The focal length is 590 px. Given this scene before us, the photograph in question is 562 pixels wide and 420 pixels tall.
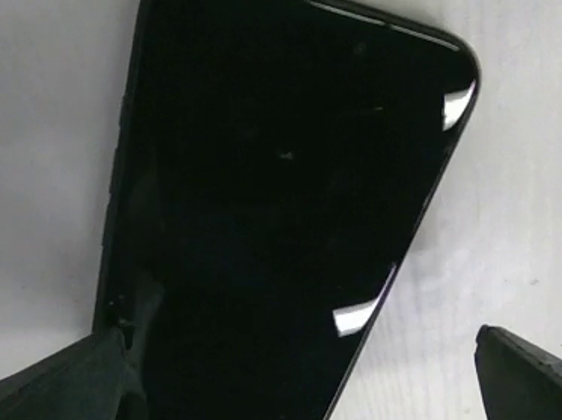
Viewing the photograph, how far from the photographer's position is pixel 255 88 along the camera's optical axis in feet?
0.403

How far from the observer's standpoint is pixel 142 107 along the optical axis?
12.2 cm

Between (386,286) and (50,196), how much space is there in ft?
0.274

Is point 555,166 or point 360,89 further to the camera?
point 555,166

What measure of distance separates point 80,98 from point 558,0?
0.335 feet

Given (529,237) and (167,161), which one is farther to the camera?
(529,237)

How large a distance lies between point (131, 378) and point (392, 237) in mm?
79

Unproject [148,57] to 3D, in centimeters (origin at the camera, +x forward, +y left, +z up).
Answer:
(11.7, 2.5, 2.9)

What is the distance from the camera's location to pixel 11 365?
157 mm

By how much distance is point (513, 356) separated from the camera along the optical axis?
11.7 cm

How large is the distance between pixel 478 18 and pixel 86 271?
106 mm

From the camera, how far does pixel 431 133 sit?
13.1 cm

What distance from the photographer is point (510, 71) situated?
0.134 metres

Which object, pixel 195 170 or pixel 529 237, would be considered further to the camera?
pixel 529 237

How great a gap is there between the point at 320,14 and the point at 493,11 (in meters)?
0.039

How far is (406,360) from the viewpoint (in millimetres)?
176

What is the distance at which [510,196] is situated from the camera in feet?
0.495

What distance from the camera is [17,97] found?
0.123 metres

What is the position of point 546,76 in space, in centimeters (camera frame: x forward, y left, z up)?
(13.6, -6.1, 3.0)

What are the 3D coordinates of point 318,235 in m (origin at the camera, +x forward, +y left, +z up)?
(0.142, -0.009, -0.006)

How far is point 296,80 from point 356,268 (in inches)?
1.98
